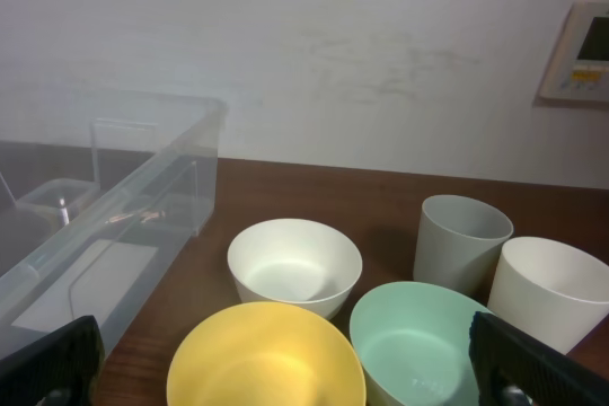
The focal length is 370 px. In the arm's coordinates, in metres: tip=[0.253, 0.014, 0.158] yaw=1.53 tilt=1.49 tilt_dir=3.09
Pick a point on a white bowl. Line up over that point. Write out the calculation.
White bowl: at (294, 259)
Going straight down, the gripper lands: below the picture
Offset right in the picture: about 0.025 m
Offset up in the picture: about 0.238 m
Picture right, in the arm's axes = (cos(yaw), sin(yaw)) = (cos(1.53), sin(1.53)) = (0.041, 0.999)
Picture up, in the arm's axes = (-sin(yaw), cos(yaw)) = (-0.999, 0.041)
Move = offset right * picture right + offset up * picture up = 0.025 * (0.041, 0.999) + 0.238 * (-0.999, 0.041) = (-0.237, 0.035) m
Goal = tip + move = (0.253, 0.014) + (-0.237, 0.035) = (0.016, 0.049) m
Length of the move = sqrt((-0.237)^2 + 0.035^2) = 0.240 m
Lined up before the move (within 0.02 m)? 0.240 >= 0.02, so no
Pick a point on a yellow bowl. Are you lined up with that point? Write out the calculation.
Yellow bowl: at (264, 355)
Going straight down, the gripper lands: below the picture
Offset right in the picture: about -0.003 m
Offset up in the picture: about 0.122 m
Picture right, in the arm's axes = (cos(yaw), sin(yaw)) = (cos(1.53), sin(1.53)) = (0.041, 0.999)
Picture up, in the arm's axes = (-sin(yaw), cos(yaw)) = (-0.999, 0.041)
Move = offset right * picture right + offset up * picture up = -0.003 * (0.041, 0.999) + 0.122 * (-0.999, 0.041) = (-0.122, 0.002) m
Goal = tip + move = (0.253, 0.014) + (-0.122, 0.002) = (0.131, 0.016) m
Length of the move = sqrt((-0.122)^2 + 0.002^2) = 0.122 m
Lined up (within 0.02 m)? 0.122 >= 0.02, so no
